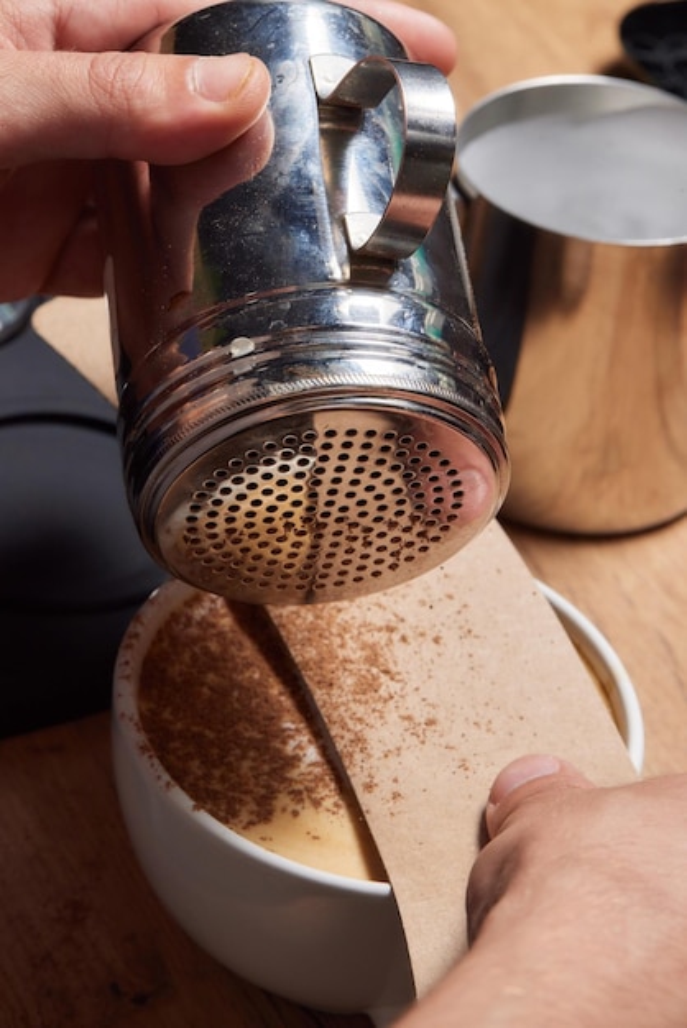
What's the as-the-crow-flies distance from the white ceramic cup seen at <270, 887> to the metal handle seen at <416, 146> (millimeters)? Around 154 millimeters.
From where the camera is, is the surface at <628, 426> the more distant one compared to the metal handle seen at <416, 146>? yes
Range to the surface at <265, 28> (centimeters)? Depth: 40.4 centimeters.
